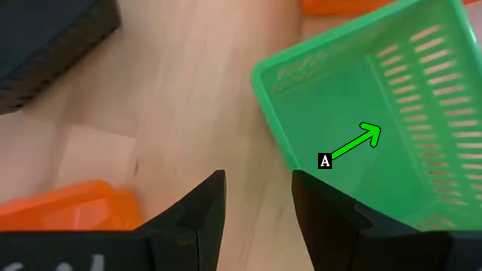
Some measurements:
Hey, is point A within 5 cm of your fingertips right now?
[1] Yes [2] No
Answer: [2]
